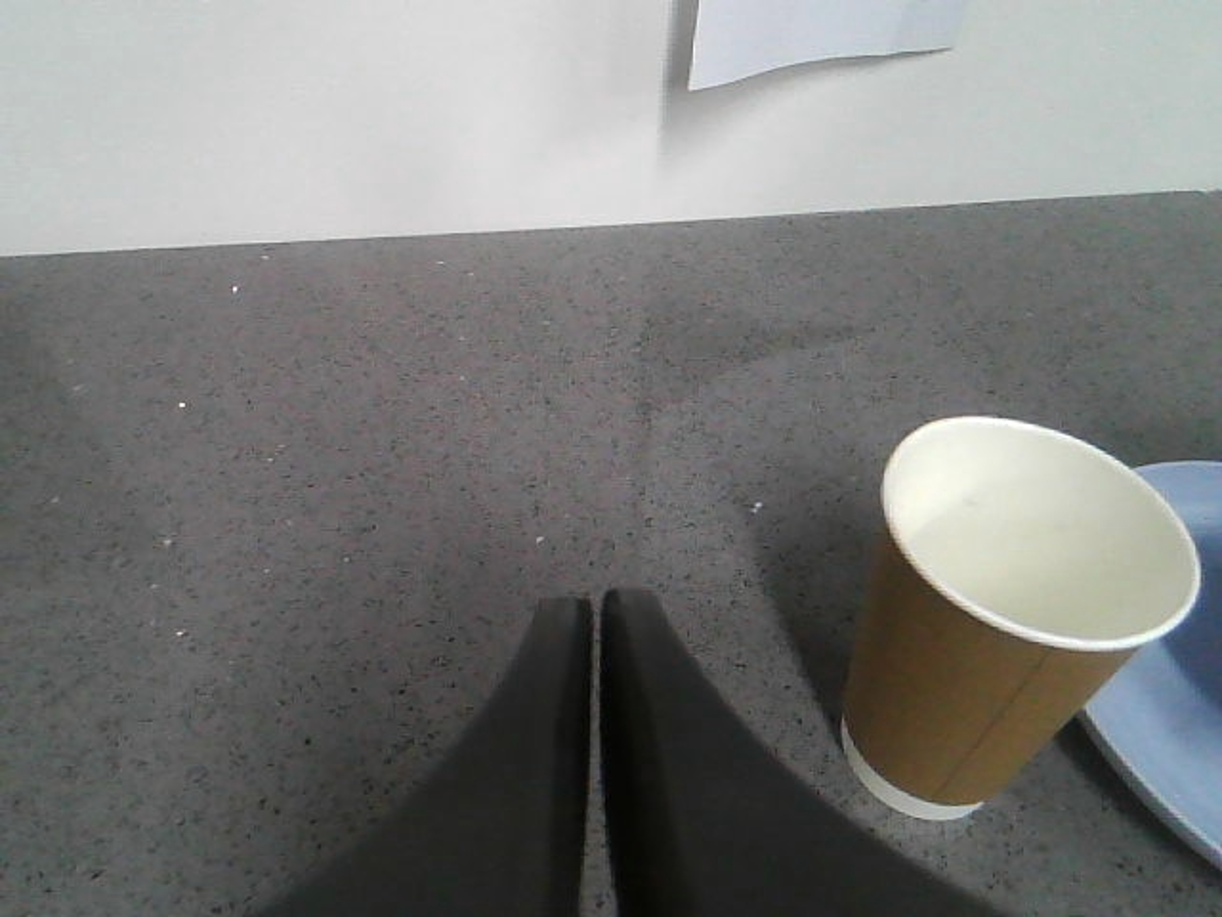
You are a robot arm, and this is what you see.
How much is the distance from the brown paper cup near (x=1033, y=562) to the plate near (x=1156, y=717)? Roughly is fine. Tell me briefly. Around 99 mm.
Is the brown paper cup near (x=1033, y=562)'s width under 40 mm? Write 1 for yes and 0 for no. 0
The brown paper cup near (x=1033, y=562) — real length? Roughly is fine. Tell me briefly. My estimate is 128 mm.
How far away does the brown paper cup near (x=1033, y=562) sit from the point where this was shot? Roughly is fine. Tell me briefly. It's about 331 mm away.
